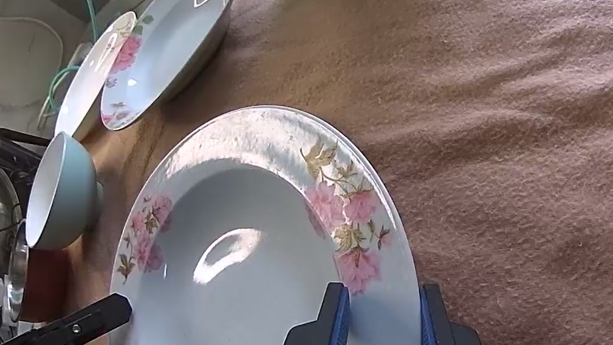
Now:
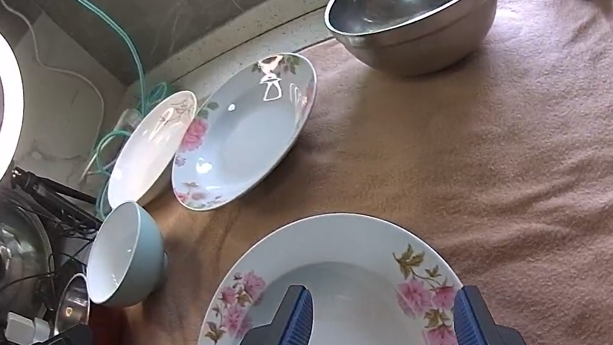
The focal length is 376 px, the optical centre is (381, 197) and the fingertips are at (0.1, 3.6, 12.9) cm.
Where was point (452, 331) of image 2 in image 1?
[372, 260]
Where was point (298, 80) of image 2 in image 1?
out of view
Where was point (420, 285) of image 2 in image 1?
[330, 191]
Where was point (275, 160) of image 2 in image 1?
[189, 59]
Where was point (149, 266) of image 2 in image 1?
[77, 200]
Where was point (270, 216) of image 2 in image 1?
[188, 126]
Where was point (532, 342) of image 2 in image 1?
[498, 280]
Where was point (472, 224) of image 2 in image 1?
[416, 112]
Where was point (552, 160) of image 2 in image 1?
[527, 29]
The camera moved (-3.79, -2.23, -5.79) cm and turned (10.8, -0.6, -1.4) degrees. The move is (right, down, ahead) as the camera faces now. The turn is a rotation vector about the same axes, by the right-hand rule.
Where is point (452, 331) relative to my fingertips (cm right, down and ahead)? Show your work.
Same point in image 1: (372, 260)
Lens distortion: small
Without the rotation = (372, 260) rotated by (-10.8, 0.6, 1.4) degrees = (373, 336)
Disparity in x = 373 - 452 = -79 px
Pixels from centre = 373 - 381 = -8 px
Depth = (focal length * move right - pixels from centre * move ahead) / disparity = (376 * (-3.79) - (-8) * (-5.79)) / (-79) = (-1425.04 - 46.32) / (-79) = -1471.36 / (-79) = 18.6 cm
Right of the camera ≈ 3.7 cm
Down from the camera ≈ 7.1 cm
Offset = (right, down, depth) - fingertips = (3.7, 7.1, 18.6) - (0.1, 3.6, 12.9) = (3.6, 3.5, 5.7) cm
Between the fingers? no
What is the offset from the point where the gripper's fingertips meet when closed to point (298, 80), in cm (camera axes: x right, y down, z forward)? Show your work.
Same point in image 1: out of view, so can't triangulate
Estimated depth ≈ 33.3 cm
Right of the camera ≈ -7.8 cm
Down from the camera ≈ -11.0 cm
Offset = (right, down, depth) - fingertips = (-7.8, -11.0, 33.3) - (0.1, 3.6, 12.9) = (-7.9, -14.6, 20.4) cm
Between the fingers? no
